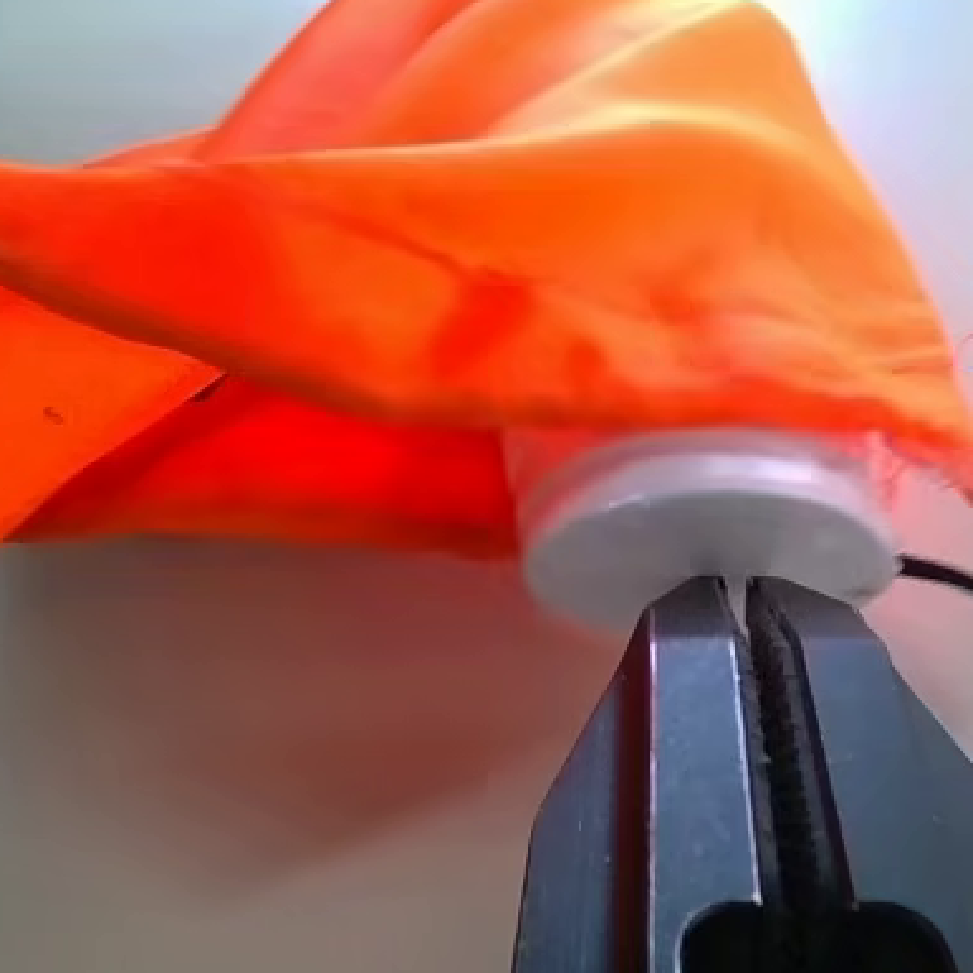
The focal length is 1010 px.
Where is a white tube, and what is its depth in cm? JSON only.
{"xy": [706, 521], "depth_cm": 9.2}
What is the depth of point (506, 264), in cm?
9.6
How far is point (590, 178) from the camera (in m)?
0.10
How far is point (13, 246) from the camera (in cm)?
8.0
